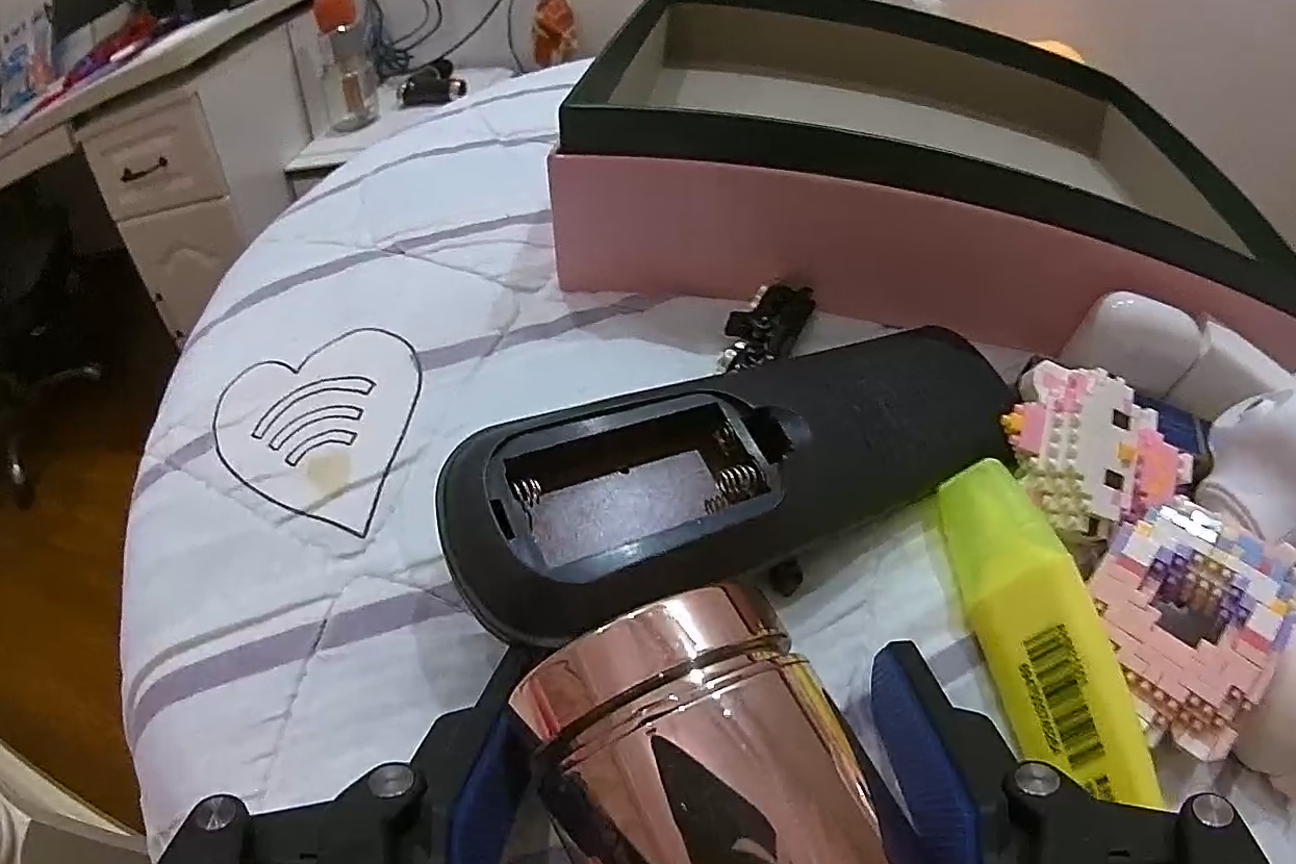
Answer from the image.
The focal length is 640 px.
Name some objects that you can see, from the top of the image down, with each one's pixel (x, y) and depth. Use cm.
white desk: [328, 150], 81.0 cm
pink building block toy: [1093, 460], 13.2 cm
yellow highlighter: [1057, 677], 11.0 cm

